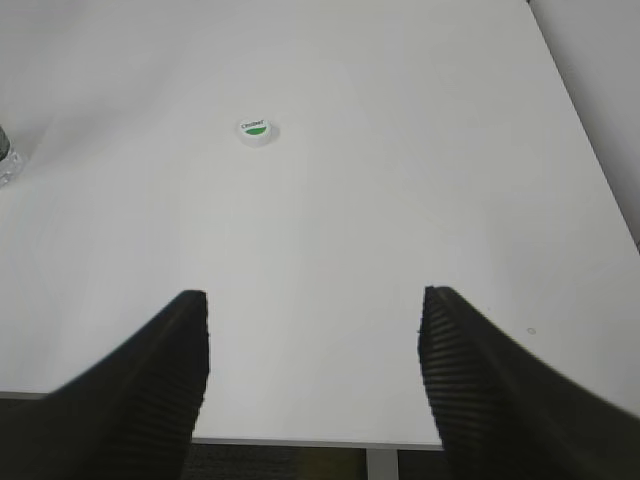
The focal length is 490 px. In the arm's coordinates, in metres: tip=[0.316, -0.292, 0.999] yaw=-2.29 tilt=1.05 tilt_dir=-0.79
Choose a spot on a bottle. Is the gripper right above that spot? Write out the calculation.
Bottle: pixel (12, 164)
Spot straight below the gripper: (266, 479)
Error right in the picture: about -0.233 m
Error up in the picture: about 0.248 m
Picture right, in the arm's axes = (cos(yaw), sin(yaw)) = (cos(-2.29), sin(-2.29)) = (-0.659, -0.752)
Picture up, in the arm's axes = (-sin(yaw), cos(yaw)) = (0.752, -0.659)
Move = error right * picture right + error up * picture up = -0.233 * (-0.659, -0.752) + 0.248 * (0.752, -0.659) = (0.340, 0.012) m
New position = tip + move = (0.316, -0.292) + (0.340, 0.012) = (0.656, -0.280) m
Length of the move = sqrt(0.340^2 + 0.012^2) = 0.340 m
Lined up (within 0.02 m)? 0.340 >= 0.02, so no
